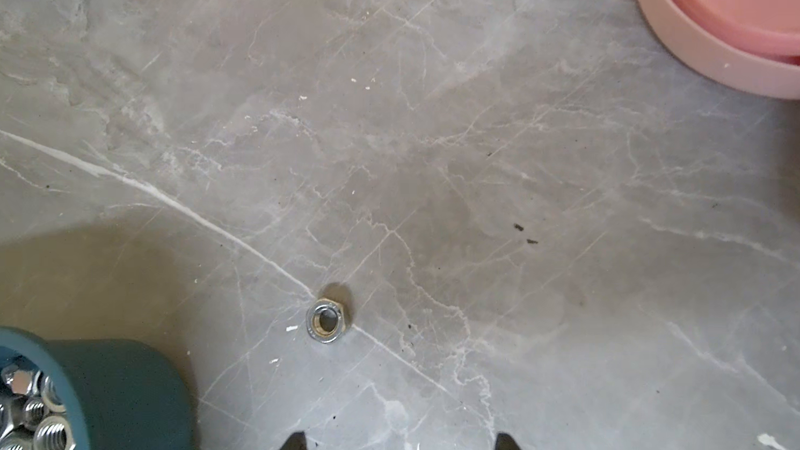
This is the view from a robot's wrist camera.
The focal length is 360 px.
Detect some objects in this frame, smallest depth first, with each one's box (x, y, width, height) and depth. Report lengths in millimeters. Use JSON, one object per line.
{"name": "metal hex nut", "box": [306, 298, 42, 45], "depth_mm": 180}
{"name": "metal hex nut", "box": [1, 357, 41, 39], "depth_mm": 185}
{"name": "metal hex nut", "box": [40, 373, 26, 40], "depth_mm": 188}
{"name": "metal hex nut", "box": [21, 396, 27, 35], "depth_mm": 197}

